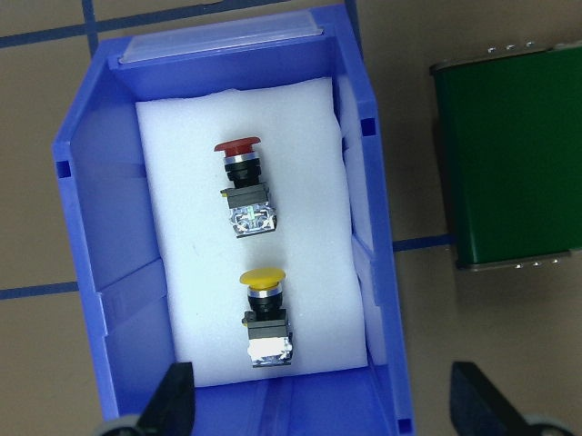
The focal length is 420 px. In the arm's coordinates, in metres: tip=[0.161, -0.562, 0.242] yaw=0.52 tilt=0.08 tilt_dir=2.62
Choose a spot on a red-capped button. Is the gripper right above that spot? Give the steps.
Red-capped button: pixel (235, 147)
Where the gripper would land: (318, 273)
Gap right in the image ≈ -0.064 m
Gap up in the image ≈ 0.107 m
Image right, in the arm's axes = (cos(yaw), sin(yaw)) = (cos(0.52), sin(0.52)) = (0.868, 0.497)
Image up, in the arm's axes = (-sin(yaw), cos(yaw)) = (-0.497, 0.868)
Move = gap right · image right + gap up · image up = -0.064 · (0.868, 0.497) + 0.107 · (-0.497, 0.868) = (-0.109, 0.061) m
Goal = tip + move = (0.161, -0.562) + (-0.109, 0.061) = (0.052, -0.501) m
Distance to move = √((-0.109)² + 0.061²) = 0.125 m
Lined up (within 0.02 m)? 0.125 ≥ 0.02, so no
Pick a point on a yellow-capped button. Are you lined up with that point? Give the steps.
Yellow-capped button: pixel (261, 279)
Where the gripper would land: (318, 273)
Gap right in the image ≈ -0.047 m
Gap up in the image ≈ 0.000 m
Image right, in the arm's axes = (cos(yaw), sin(yaw)) = (cos(0.52), sin(0.52)) = (0.868, 0.497)
Image up, in the arm's axes = (-sin(yaw), cos(yaw)) = (-0.497, 0.868)
Move = gap right · image right + gap up · image up = -0.047 · (0.868, 0.497) + 0.000 · (-0.497, 0.868) = (-0.041, -0.023) m
Goal = tip + move = (0.161, -0.562) + (-0.041, -0.023) = (0.120, -0.585) m
Distance to move = √((-0.041)² + (-0.023)²) = 0.047 m
Lined up (within 0.02 m)? 0.047 ≥ 0.02, so no
